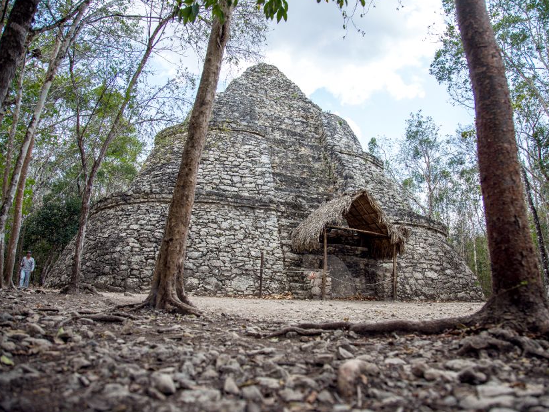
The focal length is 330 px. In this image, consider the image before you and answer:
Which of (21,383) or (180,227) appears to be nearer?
(21,383)

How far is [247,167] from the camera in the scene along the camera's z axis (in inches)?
496

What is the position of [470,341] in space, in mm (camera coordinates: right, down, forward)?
(1492, 1029, 2443)

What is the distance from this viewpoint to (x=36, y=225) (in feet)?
60.6

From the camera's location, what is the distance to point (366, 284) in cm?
1108

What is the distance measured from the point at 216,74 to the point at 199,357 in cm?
483

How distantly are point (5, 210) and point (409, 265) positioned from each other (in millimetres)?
11529

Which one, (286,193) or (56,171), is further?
(56,171)

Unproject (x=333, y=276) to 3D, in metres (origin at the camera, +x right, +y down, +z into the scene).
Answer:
(1.95, 2.29, 10.74)

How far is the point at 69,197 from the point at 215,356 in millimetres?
21801

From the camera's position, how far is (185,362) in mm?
2305

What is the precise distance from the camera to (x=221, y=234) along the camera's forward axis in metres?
10.5

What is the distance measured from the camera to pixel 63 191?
71.6 ft

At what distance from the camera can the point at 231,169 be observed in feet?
40.7

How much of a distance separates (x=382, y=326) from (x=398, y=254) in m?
8.13

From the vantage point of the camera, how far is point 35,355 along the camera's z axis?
2.41 meters

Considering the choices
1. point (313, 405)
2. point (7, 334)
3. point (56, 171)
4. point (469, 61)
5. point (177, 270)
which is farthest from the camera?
point (56, 171)

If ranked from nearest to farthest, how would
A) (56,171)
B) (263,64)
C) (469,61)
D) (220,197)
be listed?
(469,61)
(220,197)
(263,64)
(56,171)

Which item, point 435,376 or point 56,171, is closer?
point 435,376

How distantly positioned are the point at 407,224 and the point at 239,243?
21.7ft

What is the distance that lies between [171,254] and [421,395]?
397 cm

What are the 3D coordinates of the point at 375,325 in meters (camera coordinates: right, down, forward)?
(1.04, 1.22, 3.32)

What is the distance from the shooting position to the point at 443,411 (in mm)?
1583
